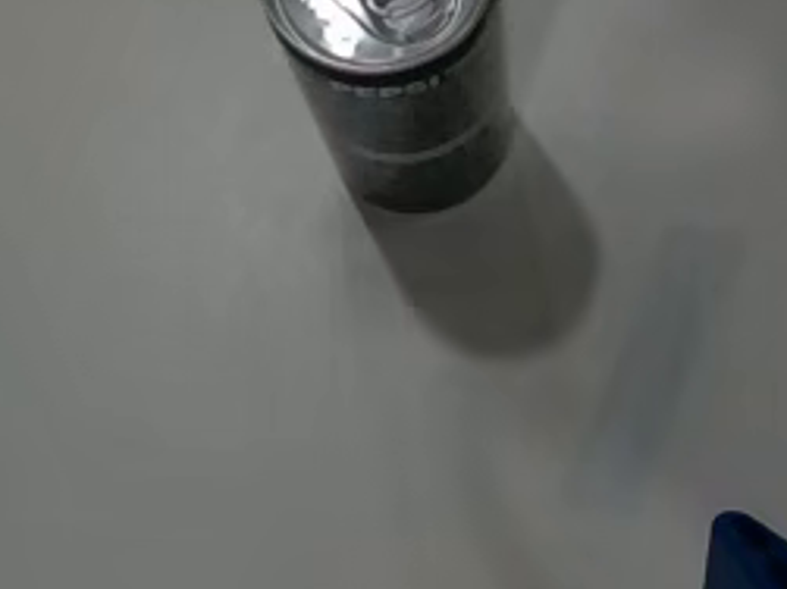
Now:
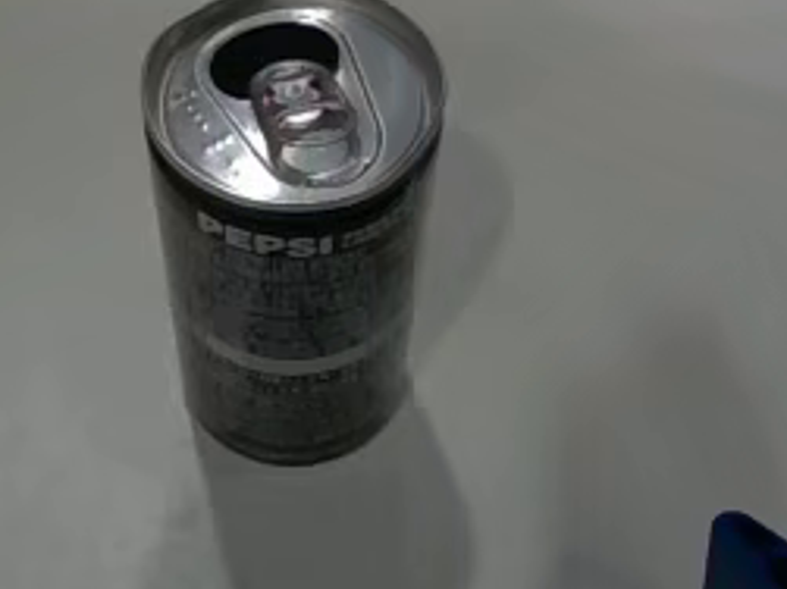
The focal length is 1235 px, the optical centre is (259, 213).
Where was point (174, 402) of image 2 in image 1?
[332, 181]
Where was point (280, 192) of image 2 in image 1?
[390, 53]
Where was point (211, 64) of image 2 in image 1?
out of view
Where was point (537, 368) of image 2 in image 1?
[621, 76]
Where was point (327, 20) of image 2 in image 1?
out of view
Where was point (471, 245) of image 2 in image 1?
out of view
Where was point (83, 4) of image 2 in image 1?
out of view
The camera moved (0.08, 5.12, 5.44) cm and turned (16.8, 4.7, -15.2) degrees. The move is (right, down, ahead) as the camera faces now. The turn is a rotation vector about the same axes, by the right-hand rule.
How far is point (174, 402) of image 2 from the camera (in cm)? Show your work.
In image 1: (332, 181)
Lens distortion: small
With the camera's turn undone = (332, 181) rotated by (-16.8, -4.7, 15.2) degrees = (189, 554)
Shift in y = 554 - 402 = 152 px
Pixels from centre = 554 - 213 = 341 px
Depth = (focal length * move down - pixels from centre * move ahead) / shift = (1235 * 5.12 - 341 * 5.44) / 152 = (6323.2 - 1855.04) / 152 = 4468.16 / 152 = 29.4 cm
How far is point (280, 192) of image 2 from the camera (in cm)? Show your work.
In image 1: (390, 53)
Lens distortion: small
With the camera's turn undone = (390, 53) rotated by (-16.8, -4.7, 15.2) degrees = (279, 440)
Shift in y = 440 - 192 = 248 px
Pixels from centre = 440 - 213 = 227 px
Depth = (focal length * move down - pixels from centre * move ahead) / shift = (1235 * 5.12 - 227 * 5.44) / 248 = (6323.2 - 1234.88) / 248 = 5088.32 / 248 = 20.5 cm
